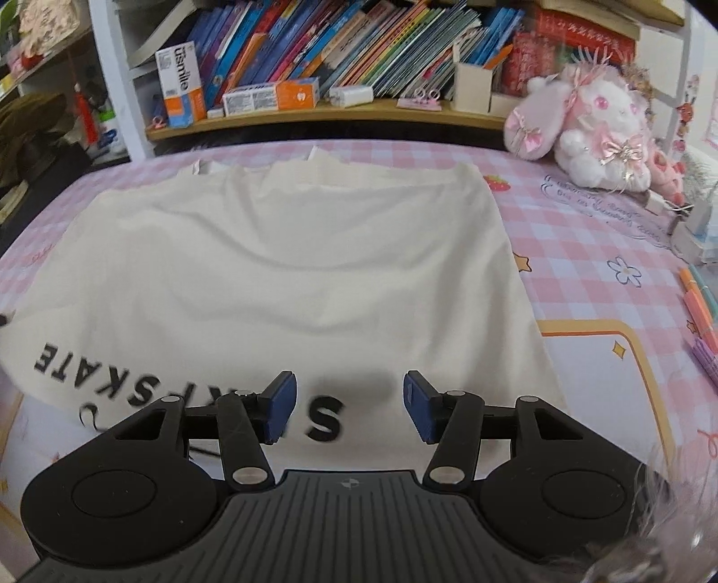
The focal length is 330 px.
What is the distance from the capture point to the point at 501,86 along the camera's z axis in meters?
0.383

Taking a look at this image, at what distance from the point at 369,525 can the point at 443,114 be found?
479mm

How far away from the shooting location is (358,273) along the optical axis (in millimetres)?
244

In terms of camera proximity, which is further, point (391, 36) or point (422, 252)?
point (391, 36)

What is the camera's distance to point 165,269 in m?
0.261

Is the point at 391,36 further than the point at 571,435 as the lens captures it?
Yes

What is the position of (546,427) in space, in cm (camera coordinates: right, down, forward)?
(5.3, 3.4, 7.3)

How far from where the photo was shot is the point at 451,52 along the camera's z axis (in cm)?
38.3

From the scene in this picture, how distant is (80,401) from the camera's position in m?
0.174

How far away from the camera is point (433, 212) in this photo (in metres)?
0.294

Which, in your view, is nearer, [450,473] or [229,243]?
[450,473]

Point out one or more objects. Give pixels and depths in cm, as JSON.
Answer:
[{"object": "shirt", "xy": [287, 260], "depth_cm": 25.8}]

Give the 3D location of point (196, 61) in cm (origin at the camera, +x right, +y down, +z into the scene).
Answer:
(-25.7, -40.4, 41.7)

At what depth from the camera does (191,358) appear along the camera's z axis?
0.199 meters

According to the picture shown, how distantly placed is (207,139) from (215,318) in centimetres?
42.6

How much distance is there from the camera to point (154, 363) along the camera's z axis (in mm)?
196

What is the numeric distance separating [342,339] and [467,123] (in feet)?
1.236

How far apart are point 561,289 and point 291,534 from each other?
0.846ft
